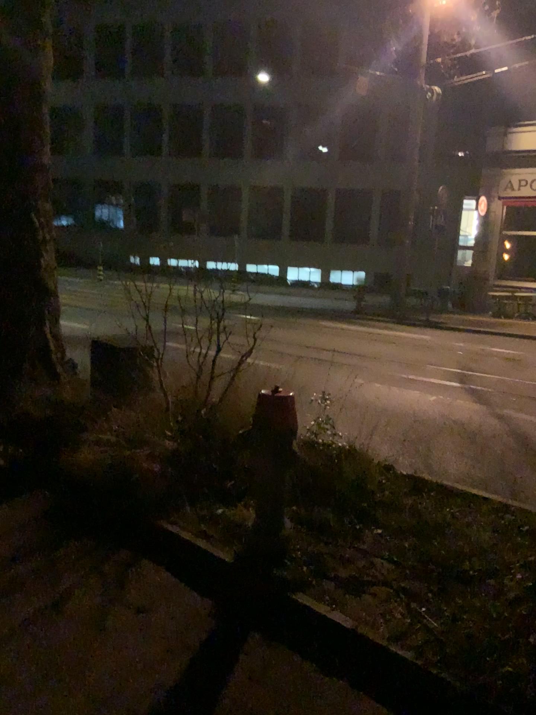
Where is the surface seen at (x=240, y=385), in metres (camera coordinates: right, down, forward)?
(-0.18, 0.24, 4.05)

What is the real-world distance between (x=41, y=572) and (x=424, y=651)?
1.71m

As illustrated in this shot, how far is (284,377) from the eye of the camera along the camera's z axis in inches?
162

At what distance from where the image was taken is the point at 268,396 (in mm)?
2703

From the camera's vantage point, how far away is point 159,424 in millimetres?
3943

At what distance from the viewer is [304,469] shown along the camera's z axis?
350 centimetres

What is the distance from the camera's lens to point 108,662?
216 cm

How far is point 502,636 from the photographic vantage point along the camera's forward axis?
2.11 metres

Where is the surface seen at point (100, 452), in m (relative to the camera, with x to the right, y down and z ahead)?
(-1.00, 0.62, 3.59)

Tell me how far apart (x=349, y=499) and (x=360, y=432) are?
0.60m

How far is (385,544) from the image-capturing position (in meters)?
2.87

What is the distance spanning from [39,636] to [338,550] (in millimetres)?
1333

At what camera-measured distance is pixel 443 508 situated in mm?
3205

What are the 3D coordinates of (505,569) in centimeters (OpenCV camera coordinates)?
(95, 88, 237)

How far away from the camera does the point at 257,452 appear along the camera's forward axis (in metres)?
2.77
